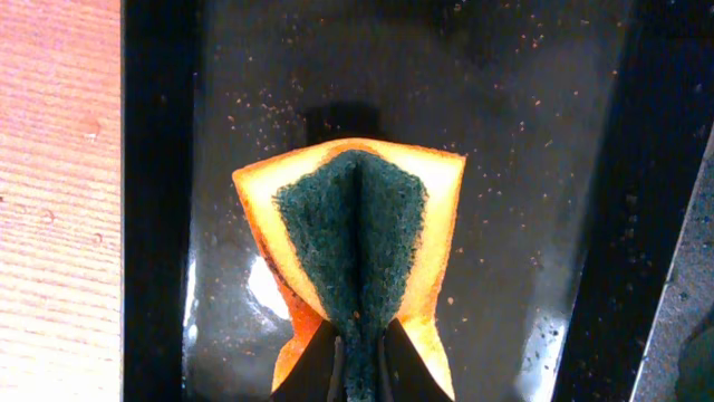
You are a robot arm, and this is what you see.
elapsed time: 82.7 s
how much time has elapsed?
82.7 seconds
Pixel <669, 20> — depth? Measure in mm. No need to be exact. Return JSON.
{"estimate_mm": 134}
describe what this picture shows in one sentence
a gripper is squeezing a folded orange and dark green sponge over a black tray with water drops on it, with a light wooden surface off to the left.
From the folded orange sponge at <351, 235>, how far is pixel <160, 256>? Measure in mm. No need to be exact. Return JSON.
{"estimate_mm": 90}
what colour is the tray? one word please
black
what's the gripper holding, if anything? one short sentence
it's pinching a folded orange and dark green sponge.
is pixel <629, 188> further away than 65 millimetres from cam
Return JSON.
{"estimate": true}
